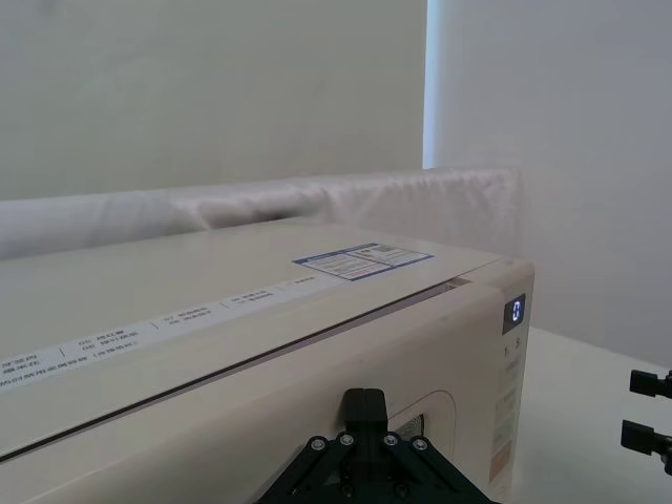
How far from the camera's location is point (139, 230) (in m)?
0.40

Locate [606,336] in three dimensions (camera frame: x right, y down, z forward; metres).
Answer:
(0.536, 0.170, 0.829)

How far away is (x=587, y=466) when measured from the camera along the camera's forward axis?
0.46 m

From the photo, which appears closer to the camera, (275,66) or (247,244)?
(247,244)

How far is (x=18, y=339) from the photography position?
0.19m

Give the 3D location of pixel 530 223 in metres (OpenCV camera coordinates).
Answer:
(0.410, -0.062, 0.891)

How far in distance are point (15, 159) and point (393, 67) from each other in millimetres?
676

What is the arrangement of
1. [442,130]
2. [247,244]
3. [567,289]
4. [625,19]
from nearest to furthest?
1. [247,244]
2. [625,19]
3. [567,289]
4. [442,130]

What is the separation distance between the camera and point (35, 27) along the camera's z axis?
0.42 metres

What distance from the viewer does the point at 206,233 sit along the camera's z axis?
16.70 inches

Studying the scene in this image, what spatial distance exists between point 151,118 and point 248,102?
0.490 feet

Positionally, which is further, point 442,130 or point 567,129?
point 442,130

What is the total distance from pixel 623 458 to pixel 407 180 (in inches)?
18.28

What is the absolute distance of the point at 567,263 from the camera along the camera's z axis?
853mm

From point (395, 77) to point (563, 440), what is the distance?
0.71 m

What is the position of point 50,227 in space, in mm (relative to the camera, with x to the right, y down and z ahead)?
(-247, -21, 353)

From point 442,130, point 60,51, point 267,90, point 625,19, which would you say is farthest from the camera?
point 442,130

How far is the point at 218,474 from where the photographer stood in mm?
145

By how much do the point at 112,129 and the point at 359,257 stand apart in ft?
1.15

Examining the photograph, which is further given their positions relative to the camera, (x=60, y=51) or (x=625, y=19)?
(x=625, y=19)

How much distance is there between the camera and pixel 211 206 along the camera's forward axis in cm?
44.8

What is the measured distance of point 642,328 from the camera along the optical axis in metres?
0.78

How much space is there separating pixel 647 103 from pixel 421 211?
43.8cm
